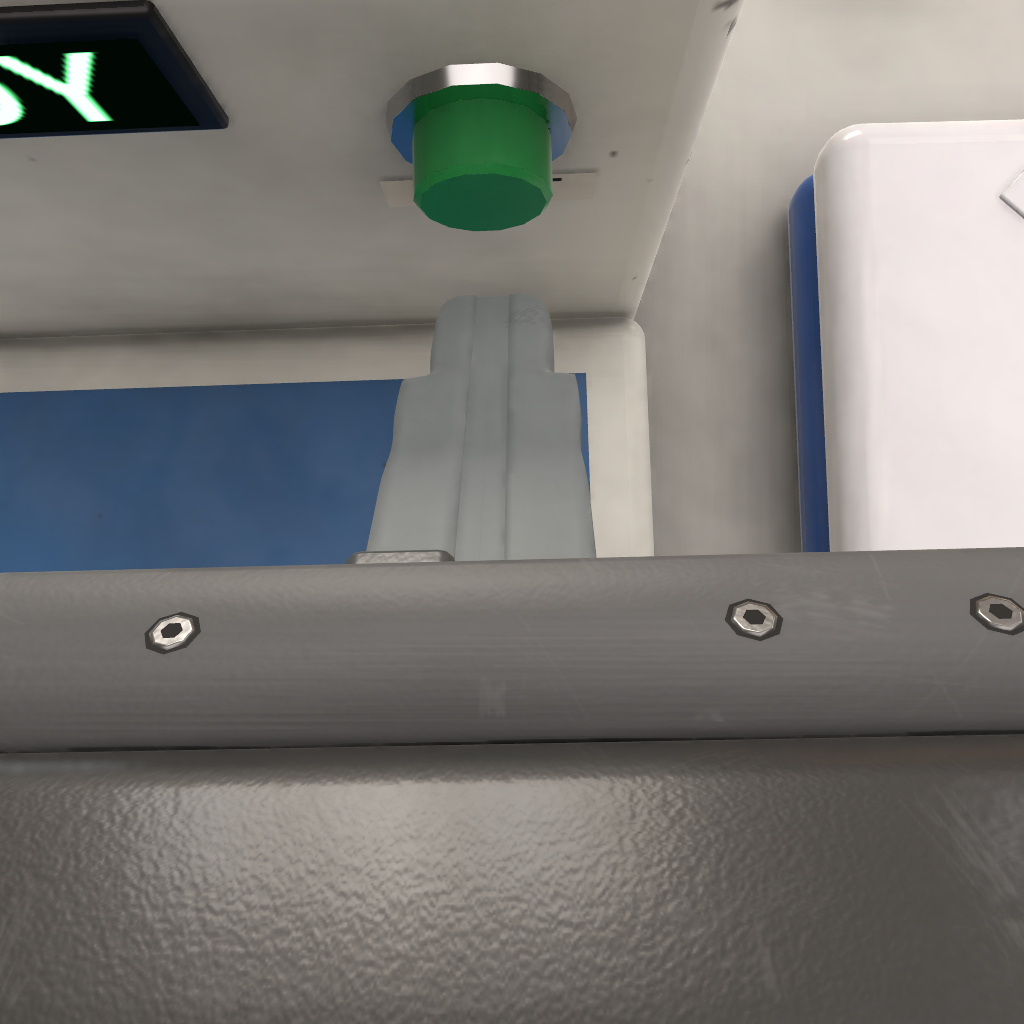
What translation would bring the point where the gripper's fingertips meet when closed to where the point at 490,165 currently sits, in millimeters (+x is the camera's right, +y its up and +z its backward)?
(-1, 27, 16)

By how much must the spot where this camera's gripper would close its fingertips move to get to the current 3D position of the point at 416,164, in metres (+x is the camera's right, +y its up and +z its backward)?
(-0.014, 0.030, 0.009)

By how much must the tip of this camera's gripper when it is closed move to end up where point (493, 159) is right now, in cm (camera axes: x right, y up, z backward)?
(0.0, 2.8, 1.7)

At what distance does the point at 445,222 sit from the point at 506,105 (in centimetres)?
2.6

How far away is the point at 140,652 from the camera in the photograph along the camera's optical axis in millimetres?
72

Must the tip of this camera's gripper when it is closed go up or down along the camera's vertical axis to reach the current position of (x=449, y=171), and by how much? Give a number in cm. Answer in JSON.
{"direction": "up", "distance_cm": 2.7}

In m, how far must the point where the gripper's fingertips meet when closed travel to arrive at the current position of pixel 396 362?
0.11

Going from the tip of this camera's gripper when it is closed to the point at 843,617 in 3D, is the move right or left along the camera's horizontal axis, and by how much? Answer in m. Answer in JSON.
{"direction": "right", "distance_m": 0.031}

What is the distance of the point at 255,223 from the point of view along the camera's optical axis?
0.650 feet

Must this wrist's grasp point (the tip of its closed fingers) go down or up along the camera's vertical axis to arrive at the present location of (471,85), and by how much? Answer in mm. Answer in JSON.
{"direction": "up", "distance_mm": 39}

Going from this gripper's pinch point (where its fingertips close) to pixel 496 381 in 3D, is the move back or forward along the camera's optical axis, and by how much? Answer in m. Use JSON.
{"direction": "back", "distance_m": 0.030}

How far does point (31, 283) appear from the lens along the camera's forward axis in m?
0.23

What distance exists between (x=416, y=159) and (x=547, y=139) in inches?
0.95

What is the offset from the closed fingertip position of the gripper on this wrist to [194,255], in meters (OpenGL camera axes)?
(-0.078, 0.033, -0.055)

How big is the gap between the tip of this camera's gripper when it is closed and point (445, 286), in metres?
0.09

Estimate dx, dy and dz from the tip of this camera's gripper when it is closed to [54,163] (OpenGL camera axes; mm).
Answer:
(-89, 38, -8)

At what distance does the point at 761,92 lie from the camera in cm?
32.7

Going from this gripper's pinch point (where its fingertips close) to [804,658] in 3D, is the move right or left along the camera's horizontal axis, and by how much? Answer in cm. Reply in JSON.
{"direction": "right", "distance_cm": 2.7}

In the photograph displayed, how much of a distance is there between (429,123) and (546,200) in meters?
0.03

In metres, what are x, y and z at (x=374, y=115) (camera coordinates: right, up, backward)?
(-0.025, 0.073, -0.155)
